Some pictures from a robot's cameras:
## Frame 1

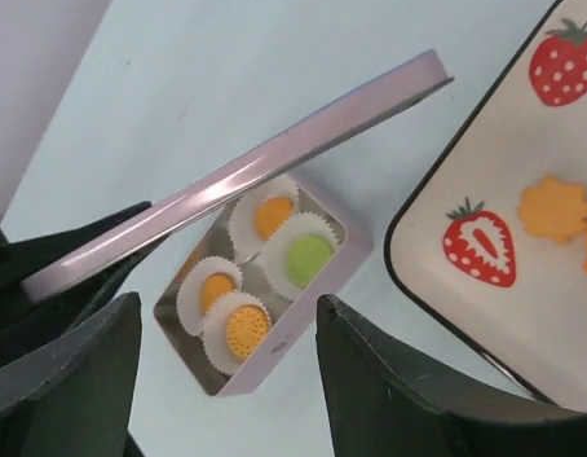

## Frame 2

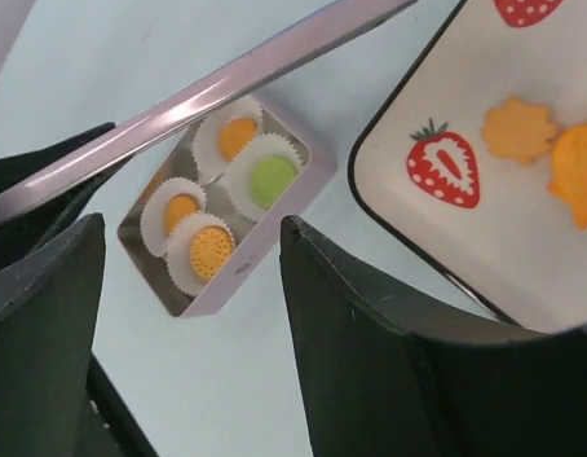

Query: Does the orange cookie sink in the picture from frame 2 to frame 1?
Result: Yes
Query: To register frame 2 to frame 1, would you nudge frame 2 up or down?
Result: Down
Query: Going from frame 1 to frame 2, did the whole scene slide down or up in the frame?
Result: Up
